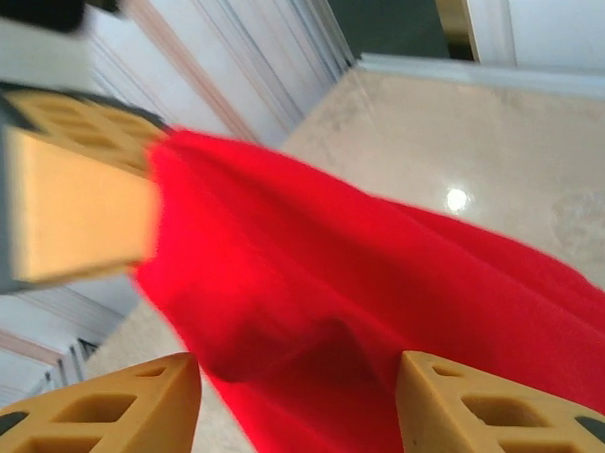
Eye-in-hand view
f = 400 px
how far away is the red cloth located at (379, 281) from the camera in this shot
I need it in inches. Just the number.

3.8

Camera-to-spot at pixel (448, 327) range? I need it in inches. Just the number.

4.0

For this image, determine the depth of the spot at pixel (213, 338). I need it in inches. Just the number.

3.4

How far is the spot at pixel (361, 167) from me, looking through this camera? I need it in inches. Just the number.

22.9

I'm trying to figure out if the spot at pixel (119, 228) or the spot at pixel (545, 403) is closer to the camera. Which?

spot at pixel (545, 403)

